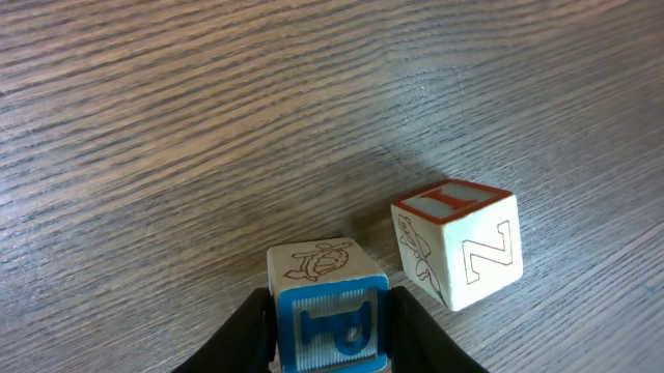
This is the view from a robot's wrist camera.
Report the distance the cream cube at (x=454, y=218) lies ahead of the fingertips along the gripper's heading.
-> 1.5 cm
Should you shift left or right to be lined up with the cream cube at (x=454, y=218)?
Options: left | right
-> right
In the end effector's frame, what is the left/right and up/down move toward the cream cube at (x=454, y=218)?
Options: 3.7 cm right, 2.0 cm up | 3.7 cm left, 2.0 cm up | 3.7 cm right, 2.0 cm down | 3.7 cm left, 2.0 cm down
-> 3.7 cm right, 2.0 cm up
